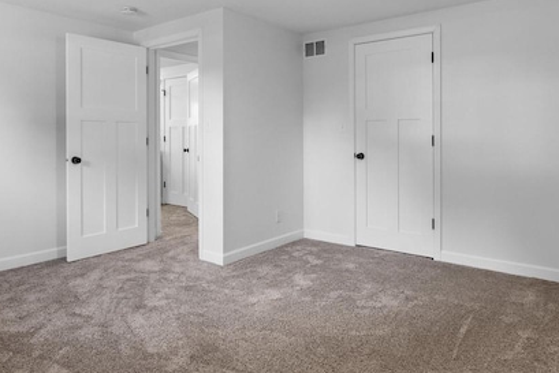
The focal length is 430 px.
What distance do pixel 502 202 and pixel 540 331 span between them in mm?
1365

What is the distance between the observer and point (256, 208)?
4320 millimetres

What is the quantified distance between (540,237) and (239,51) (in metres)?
3.03

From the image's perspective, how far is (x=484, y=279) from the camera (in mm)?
3633

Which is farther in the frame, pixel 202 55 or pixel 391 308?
pixel 202 55

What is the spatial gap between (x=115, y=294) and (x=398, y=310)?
6.55 ft

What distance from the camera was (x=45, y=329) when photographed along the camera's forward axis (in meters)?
2.55

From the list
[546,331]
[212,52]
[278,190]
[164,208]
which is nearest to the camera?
[546,331]

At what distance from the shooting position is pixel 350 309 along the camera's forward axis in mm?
2973

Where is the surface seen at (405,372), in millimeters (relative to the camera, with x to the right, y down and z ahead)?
(604, 893, 2211)

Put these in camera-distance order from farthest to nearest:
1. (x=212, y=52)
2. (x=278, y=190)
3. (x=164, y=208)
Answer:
(x=164, y=208)
(x=278, y=190)
(x=212, y=52)

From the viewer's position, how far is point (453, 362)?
2313 millimetres

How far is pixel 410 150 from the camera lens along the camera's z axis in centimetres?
425

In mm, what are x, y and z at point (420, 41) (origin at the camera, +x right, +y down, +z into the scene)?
(1349, -1401, 4089)

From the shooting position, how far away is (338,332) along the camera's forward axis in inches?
103

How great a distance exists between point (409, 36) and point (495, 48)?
79 cm

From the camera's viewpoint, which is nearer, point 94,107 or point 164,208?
point 94,107

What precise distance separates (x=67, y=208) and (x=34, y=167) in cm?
48

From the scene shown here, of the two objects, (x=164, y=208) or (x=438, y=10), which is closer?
(x=438, y=10)

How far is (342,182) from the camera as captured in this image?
472 cm

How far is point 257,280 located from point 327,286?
1.82ft

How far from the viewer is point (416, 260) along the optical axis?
4164 millimetres

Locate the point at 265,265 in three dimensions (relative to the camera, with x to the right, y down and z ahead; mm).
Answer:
(-131, 703, 3939)
